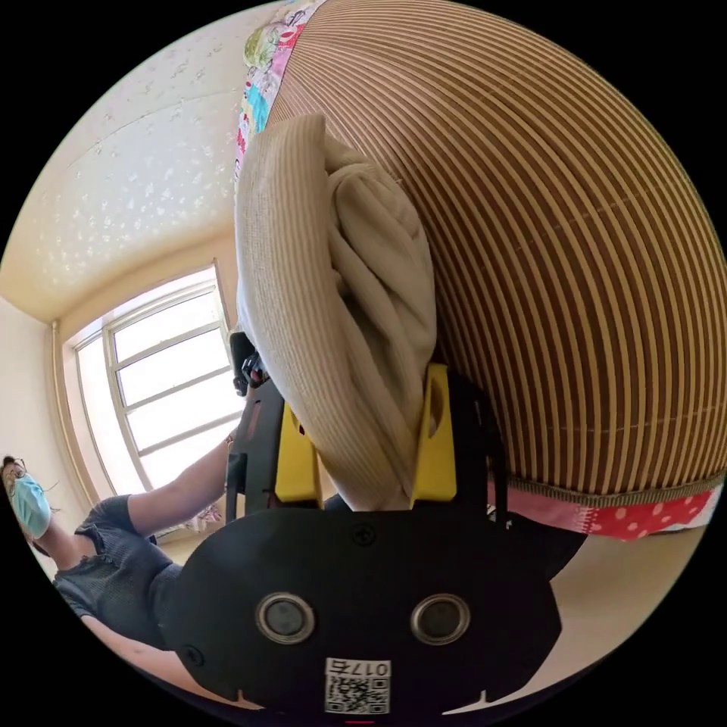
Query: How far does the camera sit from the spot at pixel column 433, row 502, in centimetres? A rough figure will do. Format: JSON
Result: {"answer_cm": 6}
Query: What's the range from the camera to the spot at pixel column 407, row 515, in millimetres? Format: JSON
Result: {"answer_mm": 48}
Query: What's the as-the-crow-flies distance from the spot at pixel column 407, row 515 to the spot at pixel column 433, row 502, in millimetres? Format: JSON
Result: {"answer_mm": 15}
